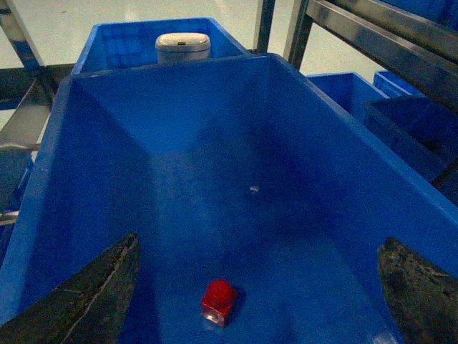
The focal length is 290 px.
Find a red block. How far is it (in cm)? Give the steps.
Pixel: (218, 303)
Edges: (203, 295), (233, 307)
Apparent size = sqrt((233 - 203)^2 + (307 - 295)^2) = 32 px
Actual size: about 3.5 cm
Distance from the camera = focal length * actual size / apparent size = 290 * 3.5 / 32 = 31.7 cm
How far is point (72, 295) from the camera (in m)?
0.068
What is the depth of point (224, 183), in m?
0.506
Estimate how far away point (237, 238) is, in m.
0.419
